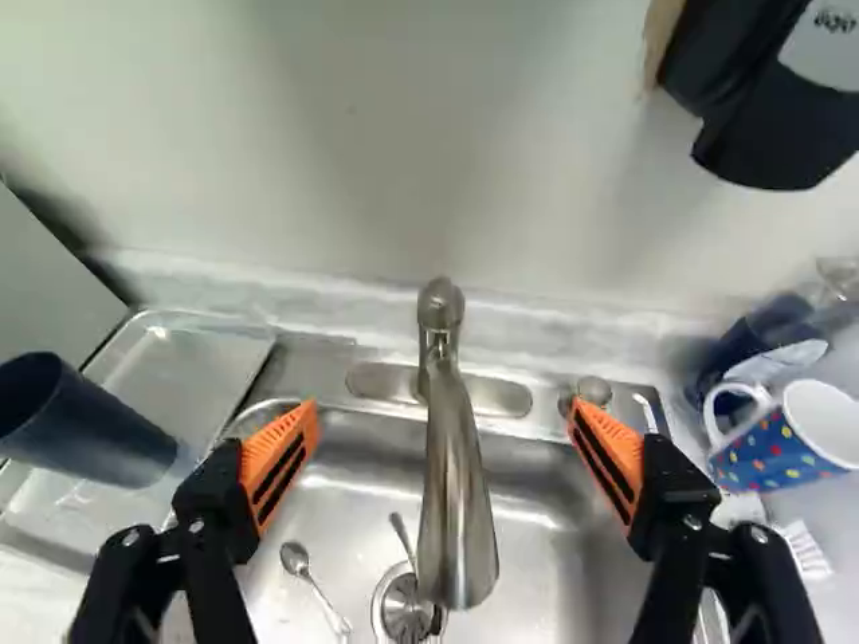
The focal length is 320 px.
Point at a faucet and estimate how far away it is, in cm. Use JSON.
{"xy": [458, 497], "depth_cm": 19.0}
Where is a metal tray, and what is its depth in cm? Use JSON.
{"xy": [188, 356], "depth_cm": 47.6}
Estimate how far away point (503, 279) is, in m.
0.42
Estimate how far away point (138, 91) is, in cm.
29.8
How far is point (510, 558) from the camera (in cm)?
50.1
